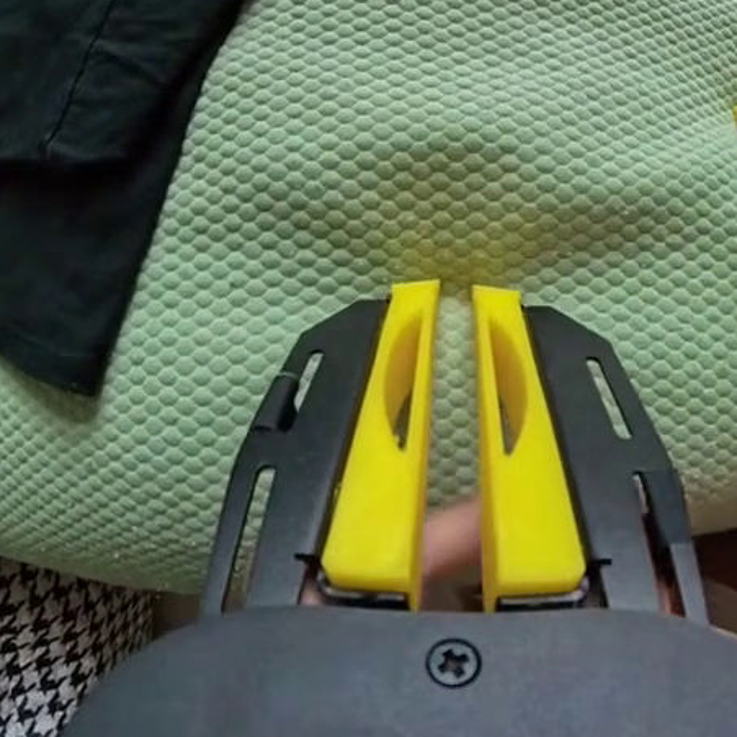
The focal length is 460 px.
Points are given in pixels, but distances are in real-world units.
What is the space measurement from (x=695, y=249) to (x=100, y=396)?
23.5 centimetres

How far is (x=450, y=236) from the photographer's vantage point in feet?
0.51

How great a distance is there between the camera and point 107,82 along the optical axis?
15.2cm

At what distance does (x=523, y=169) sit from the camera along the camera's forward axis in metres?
0.15

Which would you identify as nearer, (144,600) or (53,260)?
(53,260)

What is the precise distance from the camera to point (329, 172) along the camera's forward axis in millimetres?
158

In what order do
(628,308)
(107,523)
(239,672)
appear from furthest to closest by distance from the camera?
1. (107,523)
2. (628,308)
3. (239,672)

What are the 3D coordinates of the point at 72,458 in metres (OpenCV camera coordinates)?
(-0.123, 0.039, 0.171)

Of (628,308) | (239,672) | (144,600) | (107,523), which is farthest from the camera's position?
(144,600)

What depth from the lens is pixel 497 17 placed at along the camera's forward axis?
0.15m

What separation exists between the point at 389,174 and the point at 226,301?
2.95 inches

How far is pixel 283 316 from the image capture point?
0.16 metres

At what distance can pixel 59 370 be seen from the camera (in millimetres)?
157

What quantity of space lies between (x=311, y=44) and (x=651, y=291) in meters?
0.17

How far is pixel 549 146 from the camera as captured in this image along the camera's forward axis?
14.6 centimetres

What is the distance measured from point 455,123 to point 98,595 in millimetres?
586

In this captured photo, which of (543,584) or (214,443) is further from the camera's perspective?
(214,443)

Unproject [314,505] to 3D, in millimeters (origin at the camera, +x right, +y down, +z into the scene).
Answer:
(-9, 23, 76)

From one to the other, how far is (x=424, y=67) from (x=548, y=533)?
6.58 inches

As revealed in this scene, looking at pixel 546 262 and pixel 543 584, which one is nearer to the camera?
pixel 543 584

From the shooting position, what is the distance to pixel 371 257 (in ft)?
0.52

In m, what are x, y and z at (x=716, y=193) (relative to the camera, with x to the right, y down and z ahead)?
(0.134, -0.067, 0.134)

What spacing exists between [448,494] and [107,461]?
0.13m
